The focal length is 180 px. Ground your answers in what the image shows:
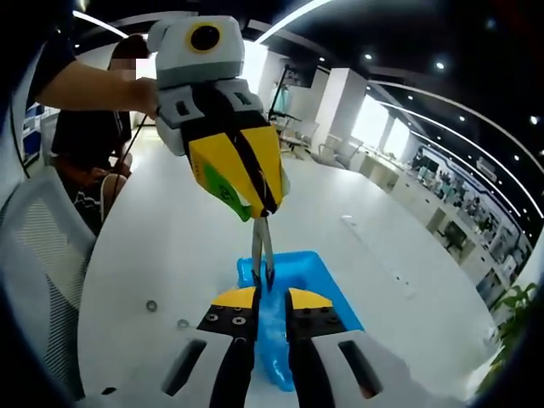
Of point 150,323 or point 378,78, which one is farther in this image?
point 378,78

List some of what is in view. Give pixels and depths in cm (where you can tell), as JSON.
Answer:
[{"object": "tweezers", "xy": [262, 246]}, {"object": "container", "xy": [310, 272], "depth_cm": 25.9}]

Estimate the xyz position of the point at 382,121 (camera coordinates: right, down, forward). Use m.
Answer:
(2.973, -2.375, 3.888)

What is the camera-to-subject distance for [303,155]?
118.46 inches

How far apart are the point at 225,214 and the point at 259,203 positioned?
293mm

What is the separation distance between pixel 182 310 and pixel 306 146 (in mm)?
3471

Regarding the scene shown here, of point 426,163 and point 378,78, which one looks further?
point 426,163

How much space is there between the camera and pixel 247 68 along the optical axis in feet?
9.662

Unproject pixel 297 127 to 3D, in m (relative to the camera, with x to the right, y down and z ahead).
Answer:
(0.459, -1.552, 3.216)

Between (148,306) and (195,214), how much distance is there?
0.205m

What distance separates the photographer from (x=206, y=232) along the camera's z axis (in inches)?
11.96

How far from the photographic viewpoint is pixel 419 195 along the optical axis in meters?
1.840

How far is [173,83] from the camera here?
0.101 m

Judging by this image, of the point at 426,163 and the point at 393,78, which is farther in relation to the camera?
the point at 426,163

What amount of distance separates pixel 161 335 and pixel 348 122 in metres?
4.449

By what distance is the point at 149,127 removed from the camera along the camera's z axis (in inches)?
118.79

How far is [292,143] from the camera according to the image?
10.398ft

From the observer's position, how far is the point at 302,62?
137.5 centimetres
